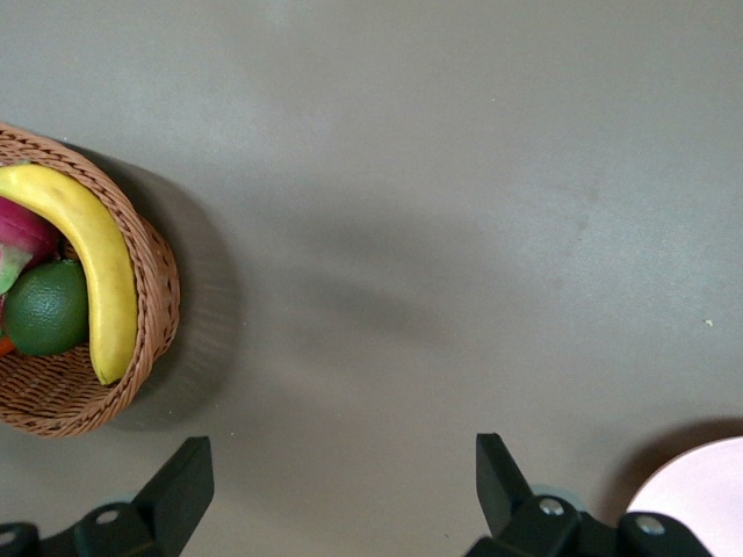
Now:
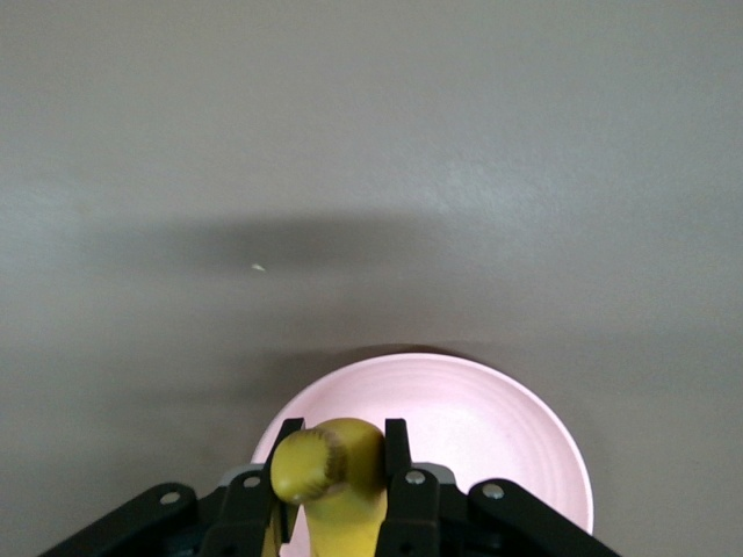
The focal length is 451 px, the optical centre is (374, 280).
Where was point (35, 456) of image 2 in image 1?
[444, 390]
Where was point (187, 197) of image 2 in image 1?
[679, 247]
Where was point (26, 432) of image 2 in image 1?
[447, 369]
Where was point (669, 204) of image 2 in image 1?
out of view
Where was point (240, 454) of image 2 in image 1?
[617, 458]
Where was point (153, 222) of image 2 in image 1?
[639, 255]
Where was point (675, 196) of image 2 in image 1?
out of view
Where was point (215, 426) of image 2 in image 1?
[607, 429]
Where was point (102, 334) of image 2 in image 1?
[549, 323]
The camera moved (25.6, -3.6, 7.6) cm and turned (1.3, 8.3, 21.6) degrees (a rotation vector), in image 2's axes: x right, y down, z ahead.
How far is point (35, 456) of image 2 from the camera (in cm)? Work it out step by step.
In image 1: (444, 390)
Lens distortion: small
With the camera's turn undone = (444, 390) rotated by (-1.3, -8.3, -21.6) degrees = (417, 378)
Parallax in x = 417 - 35 = 382 px
Pixels from centre = 417 - 374 = 43 px
Depth = (focal length · move right - pixels from centre · move ahead) / parallax = (451 · 25.6 - 43 · 7.6) / 382 = (11545.6 - 326.8) / 382 = 11218.8 / 382 = 29.4 cm
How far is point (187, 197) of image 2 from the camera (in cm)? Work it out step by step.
In image 1: (679, 247)
Lens distortion: small
With the camera's turn undone = (679, 247) rotated by (-1.3, -8.3, -21.6) degrees = (564, 170)
Parallax in x = 564 - 187 = 377 px
Pixels from centre = 564 - 374 = 190 px
Depth = (focal length · move right - pixels from centre · move ahead) / parallax = (451 · 25.6 - 190 · 7.6) / 377 = (11545.6 - 1444) / 377 = 10101.6 / 377 = 26.8 cm
